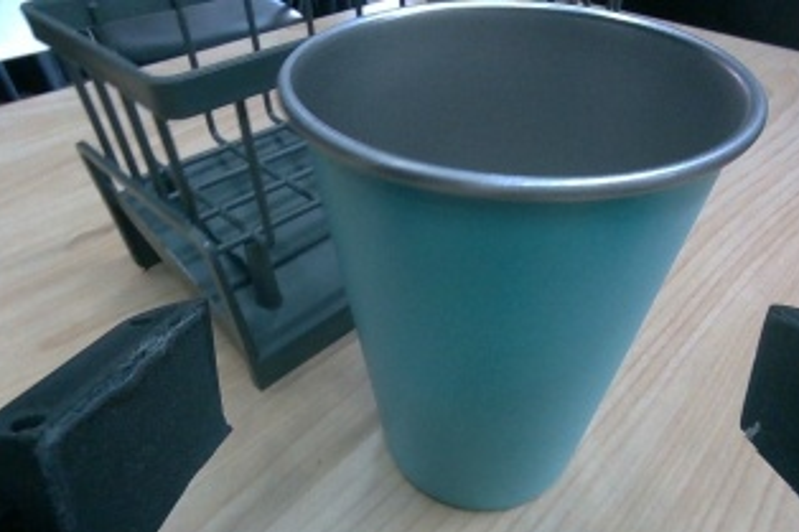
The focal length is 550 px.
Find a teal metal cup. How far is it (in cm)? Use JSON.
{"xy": [525, 131], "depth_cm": 14.5}
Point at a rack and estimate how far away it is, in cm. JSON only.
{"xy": [215, 204], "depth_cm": 21.2}
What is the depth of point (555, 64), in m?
0.134
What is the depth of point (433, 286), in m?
0.093
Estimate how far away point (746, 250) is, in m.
0.244
